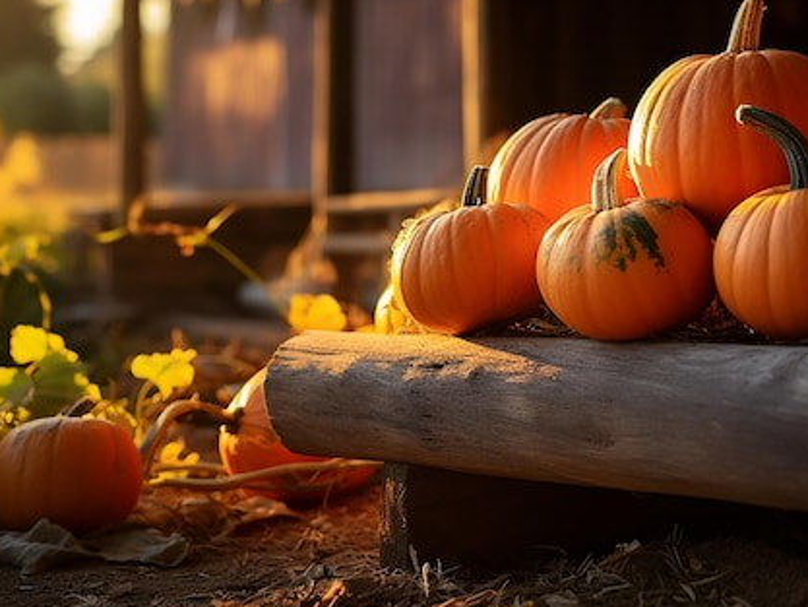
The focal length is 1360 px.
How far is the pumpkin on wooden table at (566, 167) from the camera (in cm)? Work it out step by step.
Opposite edges: (616, 97), (538, 213)
Real size ≈ 33.3 cm
Apparent size = √((616 - 538)² + (213 - 97)²) = 140 px
Distance from the camera = focal length × real size / apparent size = 1360 × 33.3 / 140 = 323.5 cm
